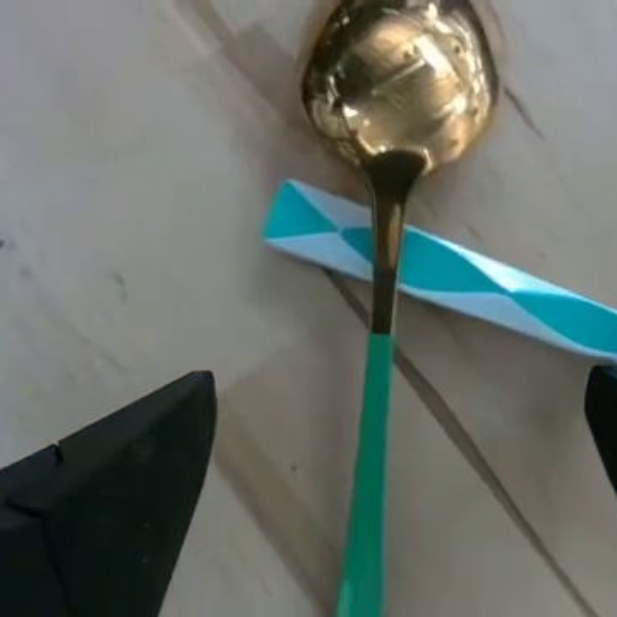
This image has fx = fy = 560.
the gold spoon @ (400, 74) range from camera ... 4.2 inches
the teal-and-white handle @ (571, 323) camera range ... 4.2 inches
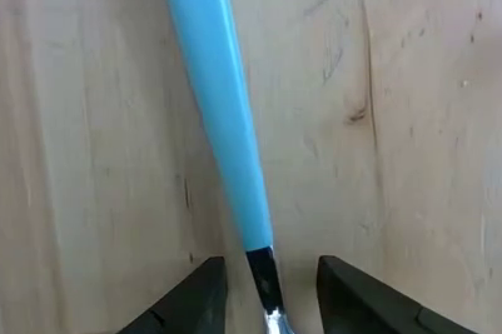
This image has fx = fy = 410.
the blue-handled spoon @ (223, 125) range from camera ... 3.9 inches
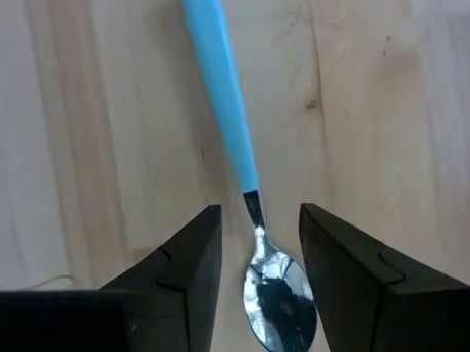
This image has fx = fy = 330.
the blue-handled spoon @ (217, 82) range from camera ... 5.2 inches
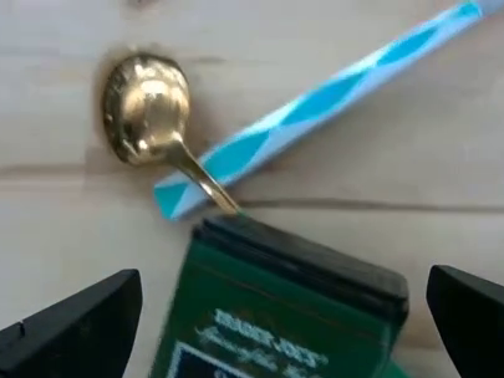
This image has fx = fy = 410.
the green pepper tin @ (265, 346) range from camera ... 4.0 inches
